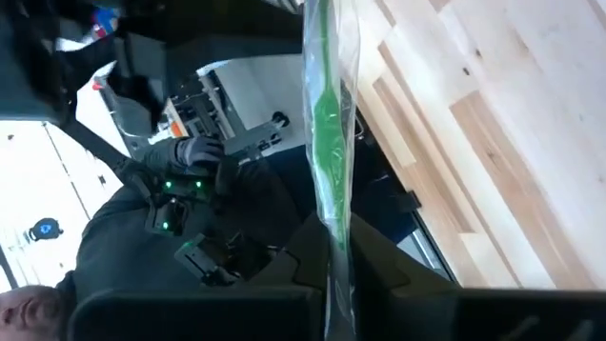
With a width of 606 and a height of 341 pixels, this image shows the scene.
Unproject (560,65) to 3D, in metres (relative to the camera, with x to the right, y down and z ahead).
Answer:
(0.174, -0.071, 0.208)

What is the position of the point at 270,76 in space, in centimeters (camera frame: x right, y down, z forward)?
(-32.2, -91.7, 303.0)

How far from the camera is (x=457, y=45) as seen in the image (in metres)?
0.27

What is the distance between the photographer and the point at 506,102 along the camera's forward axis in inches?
9.88

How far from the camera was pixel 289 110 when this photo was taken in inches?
118.09

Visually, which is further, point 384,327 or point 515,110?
point 515,110

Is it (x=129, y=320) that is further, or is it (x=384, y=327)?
(x=384, y=327)

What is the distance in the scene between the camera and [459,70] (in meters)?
0.28

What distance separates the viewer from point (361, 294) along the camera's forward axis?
0.245 ft

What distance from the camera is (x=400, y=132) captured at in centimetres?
38.7

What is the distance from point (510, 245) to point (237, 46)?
0.33 metres

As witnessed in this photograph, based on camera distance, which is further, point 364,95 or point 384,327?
point 364,95

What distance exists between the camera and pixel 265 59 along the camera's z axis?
9.662ft

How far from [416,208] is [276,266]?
1.290 feet

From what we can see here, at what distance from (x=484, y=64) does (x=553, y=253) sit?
18.0 cm

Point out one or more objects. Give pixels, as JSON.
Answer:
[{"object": "clear wrapper", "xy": [326, 180]}]

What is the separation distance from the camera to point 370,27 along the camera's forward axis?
34.9 cm

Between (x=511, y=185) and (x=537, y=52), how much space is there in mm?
120
